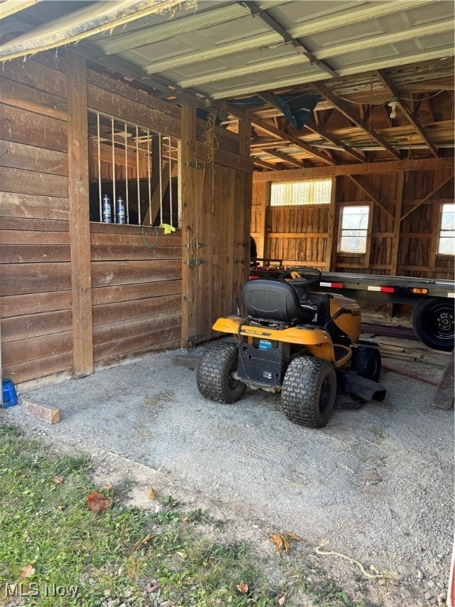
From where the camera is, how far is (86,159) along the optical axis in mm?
3980

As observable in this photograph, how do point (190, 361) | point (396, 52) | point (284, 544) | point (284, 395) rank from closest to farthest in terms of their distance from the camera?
point (284, 544) < point (284, 395) < point (396, 52) < point (190, 361)

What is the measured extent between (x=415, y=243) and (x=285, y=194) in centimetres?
390

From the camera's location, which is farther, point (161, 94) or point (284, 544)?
point (161, 94)

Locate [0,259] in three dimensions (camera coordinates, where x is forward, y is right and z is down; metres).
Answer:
(3.37, -1.88, -0.36)

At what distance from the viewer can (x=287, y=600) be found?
164 cm

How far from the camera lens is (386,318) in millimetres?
9336

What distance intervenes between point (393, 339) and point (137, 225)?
463 centimetres

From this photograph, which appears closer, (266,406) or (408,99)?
(266,406)

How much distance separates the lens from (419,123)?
23.2 feet

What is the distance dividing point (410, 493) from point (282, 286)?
1.67 metres

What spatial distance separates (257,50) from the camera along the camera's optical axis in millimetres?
3750

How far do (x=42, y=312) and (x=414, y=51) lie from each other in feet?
13.5

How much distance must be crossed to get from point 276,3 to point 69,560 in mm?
3588

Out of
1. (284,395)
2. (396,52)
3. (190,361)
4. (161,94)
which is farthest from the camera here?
(161,94)

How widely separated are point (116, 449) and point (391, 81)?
5458 millimetres

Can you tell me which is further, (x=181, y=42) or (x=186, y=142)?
(x=186, y=142)

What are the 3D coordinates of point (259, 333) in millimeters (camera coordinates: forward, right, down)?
(3348, 263, 243)

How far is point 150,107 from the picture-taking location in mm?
4703

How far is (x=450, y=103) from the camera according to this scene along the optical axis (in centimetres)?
710

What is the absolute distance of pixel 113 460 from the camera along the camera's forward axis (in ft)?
8.74

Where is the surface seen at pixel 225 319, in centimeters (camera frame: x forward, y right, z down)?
(367, -2, 15)

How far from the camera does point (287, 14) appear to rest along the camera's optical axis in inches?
121
